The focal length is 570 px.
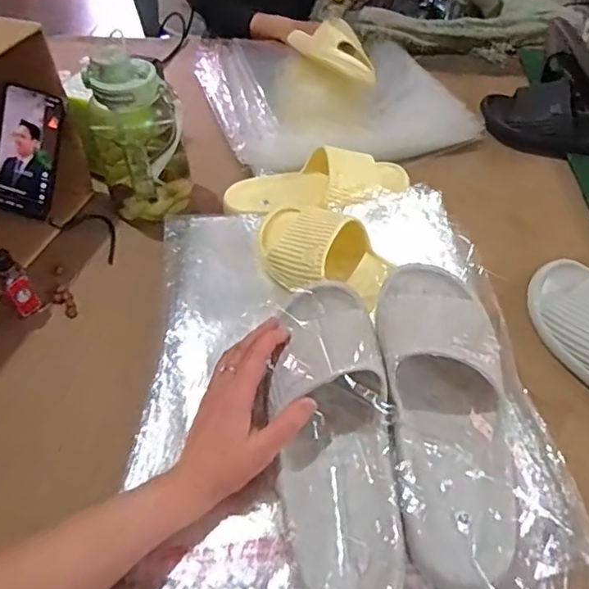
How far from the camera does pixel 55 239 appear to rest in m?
0.74

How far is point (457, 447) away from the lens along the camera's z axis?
1.603 ft

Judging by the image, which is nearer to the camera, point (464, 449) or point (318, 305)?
point (464, 449)

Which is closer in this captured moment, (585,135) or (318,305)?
(318,305)

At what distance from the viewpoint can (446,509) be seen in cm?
47.1

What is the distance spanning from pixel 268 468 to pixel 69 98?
1.610 ft

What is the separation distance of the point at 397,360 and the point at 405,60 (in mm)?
690

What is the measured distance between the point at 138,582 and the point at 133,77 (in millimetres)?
487

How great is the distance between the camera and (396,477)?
490 mm

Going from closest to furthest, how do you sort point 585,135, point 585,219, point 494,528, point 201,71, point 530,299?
point 494,528, point 530,299, point 585,219, point 585,135, point 201,71

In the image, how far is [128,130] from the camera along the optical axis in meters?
0.68

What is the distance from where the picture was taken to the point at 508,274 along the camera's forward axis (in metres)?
0.66

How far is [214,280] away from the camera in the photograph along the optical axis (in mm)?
649

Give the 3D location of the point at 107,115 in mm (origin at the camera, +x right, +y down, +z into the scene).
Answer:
(-219, -212, 659)

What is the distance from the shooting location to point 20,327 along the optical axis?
650mm

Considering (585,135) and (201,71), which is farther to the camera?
(201,71)

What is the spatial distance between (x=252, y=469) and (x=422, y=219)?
1.160 ft

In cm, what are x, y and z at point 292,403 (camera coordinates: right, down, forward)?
(0.0, 8.8, 49.7)

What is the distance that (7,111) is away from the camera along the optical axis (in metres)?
0.67

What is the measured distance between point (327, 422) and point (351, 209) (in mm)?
286

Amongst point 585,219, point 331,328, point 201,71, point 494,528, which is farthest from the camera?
point 201,71

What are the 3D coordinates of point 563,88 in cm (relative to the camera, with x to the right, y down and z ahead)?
(41.6, -31.7, 80.8)

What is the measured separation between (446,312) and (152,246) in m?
0.41
